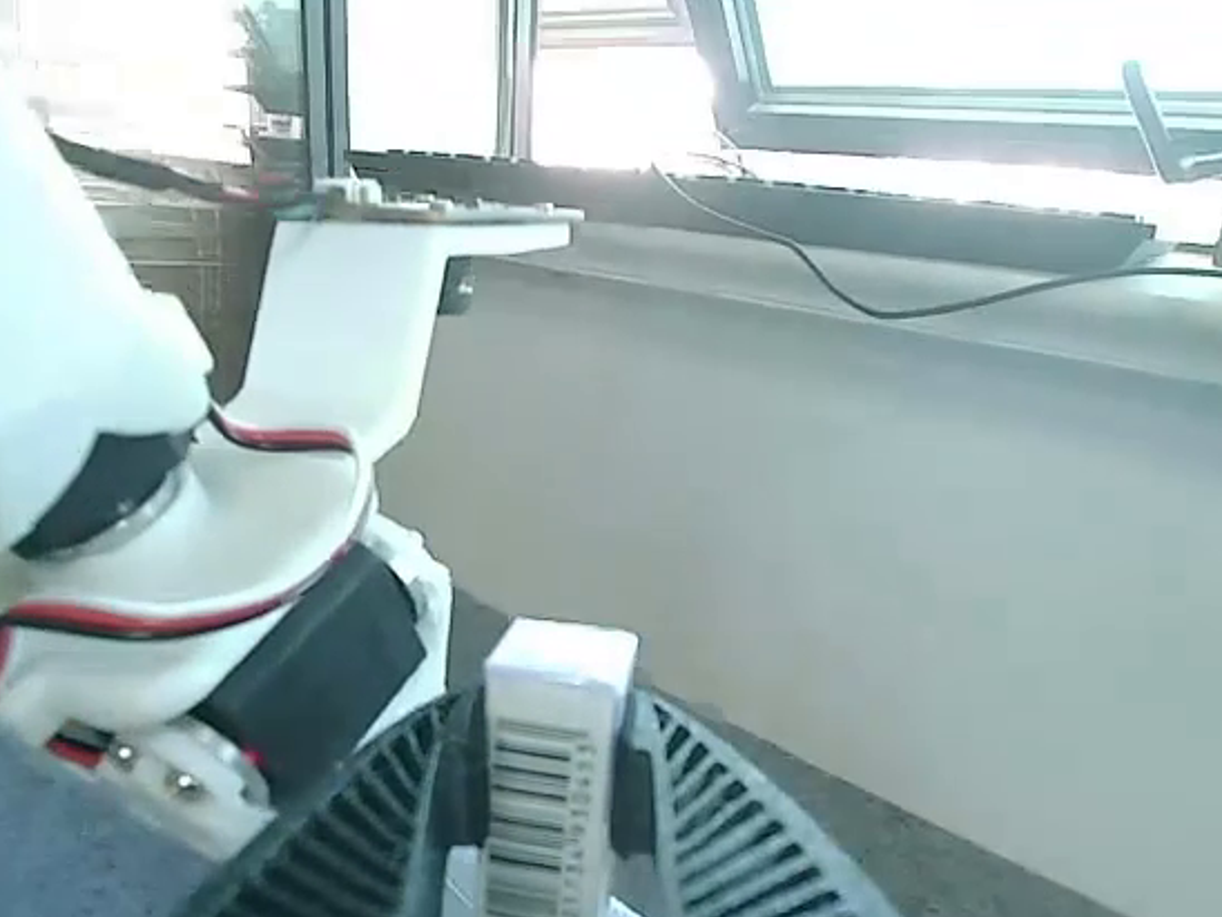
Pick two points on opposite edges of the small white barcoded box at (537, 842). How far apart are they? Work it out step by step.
Actual size ≈ 1.5 cm
Endpoints: (488, 837), (610, 850)
Size in the image = √((610 - 488)² + (850 - 837)²) = 123 px
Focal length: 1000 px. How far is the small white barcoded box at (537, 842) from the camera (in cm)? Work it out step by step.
Distance from the camera = focal length · actual size / size in the image = 1000 · 1.5 / 123 = 12.2 cm
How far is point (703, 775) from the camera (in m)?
0.11
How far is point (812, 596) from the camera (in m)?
0.52
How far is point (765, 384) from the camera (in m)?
0.50
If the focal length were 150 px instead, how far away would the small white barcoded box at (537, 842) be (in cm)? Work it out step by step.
Distance from the camera = focal length · actual size / size in the image = 150 · 1.5 / 123 = 1.8 cm
